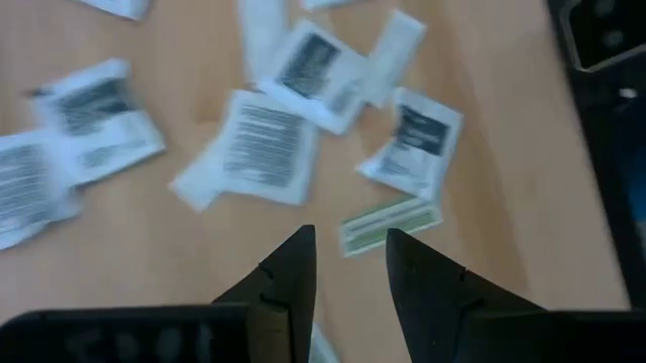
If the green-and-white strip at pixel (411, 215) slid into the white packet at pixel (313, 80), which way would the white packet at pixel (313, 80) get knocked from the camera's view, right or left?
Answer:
left
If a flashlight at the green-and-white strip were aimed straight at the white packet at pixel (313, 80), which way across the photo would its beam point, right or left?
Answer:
left
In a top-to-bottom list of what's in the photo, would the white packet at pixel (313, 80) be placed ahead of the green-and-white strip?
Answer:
yes
